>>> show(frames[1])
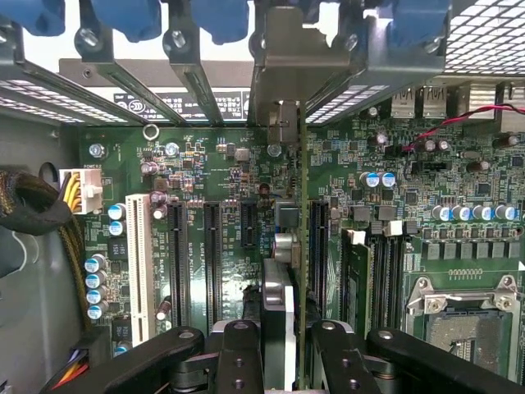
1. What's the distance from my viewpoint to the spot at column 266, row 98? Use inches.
Approx. 4.5 in
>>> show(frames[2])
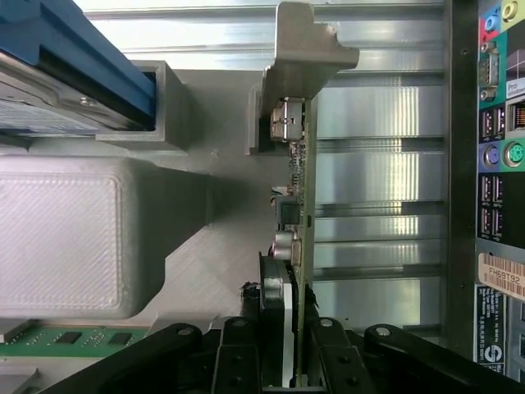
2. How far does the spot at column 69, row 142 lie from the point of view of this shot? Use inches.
Approx. 7.5 in
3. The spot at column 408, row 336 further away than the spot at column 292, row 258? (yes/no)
No
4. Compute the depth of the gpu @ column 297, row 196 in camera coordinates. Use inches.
Approx. 5.3 in
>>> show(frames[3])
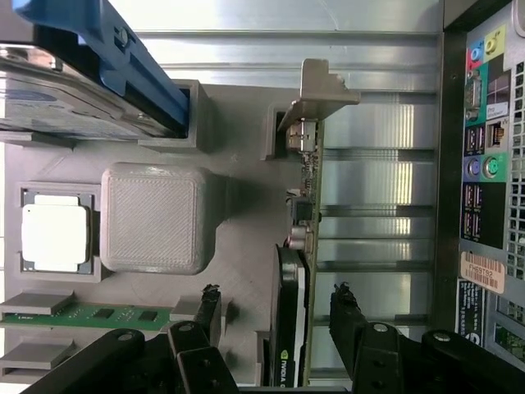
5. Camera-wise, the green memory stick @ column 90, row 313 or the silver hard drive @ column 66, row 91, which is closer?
The silver hard drive
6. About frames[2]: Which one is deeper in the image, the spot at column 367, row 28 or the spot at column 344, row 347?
The spot at column 367, row 28
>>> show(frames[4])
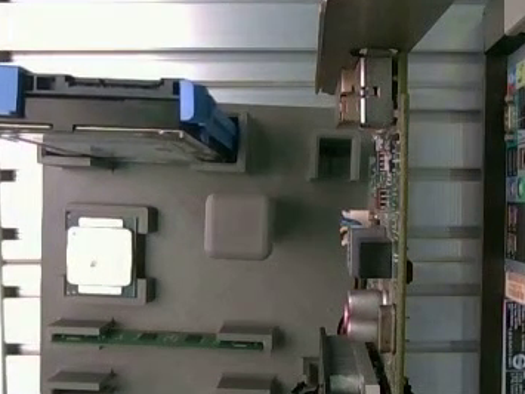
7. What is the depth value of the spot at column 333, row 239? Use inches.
Approx. 15.4 in
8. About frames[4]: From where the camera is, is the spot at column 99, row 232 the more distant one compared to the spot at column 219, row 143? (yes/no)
Yes
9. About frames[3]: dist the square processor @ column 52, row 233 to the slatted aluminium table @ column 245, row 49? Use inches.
Approx. 7.0 in
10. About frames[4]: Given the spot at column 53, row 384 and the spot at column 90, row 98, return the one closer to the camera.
The spot at column 90, row 98
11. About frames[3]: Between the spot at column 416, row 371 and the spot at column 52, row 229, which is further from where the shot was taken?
The spot at column 52, row 229
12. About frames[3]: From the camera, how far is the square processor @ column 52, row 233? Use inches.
Approx. 8.1 in
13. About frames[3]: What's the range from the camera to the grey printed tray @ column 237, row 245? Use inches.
Approx. 8.8 in
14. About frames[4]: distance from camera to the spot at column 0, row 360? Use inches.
Approx. 16.4 in
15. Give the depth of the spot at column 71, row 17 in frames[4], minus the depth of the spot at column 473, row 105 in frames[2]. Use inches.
9.4 in
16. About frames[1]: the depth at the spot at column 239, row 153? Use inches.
Approx. 7.3 in
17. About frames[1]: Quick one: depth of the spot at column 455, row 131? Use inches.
Approx. 7.5 in
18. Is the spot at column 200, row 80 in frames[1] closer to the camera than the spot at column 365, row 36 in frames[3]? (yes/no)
Yes
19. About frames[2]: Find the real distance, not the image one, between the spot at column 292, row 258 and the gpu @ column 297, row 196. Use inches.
Approx. 1.0 in
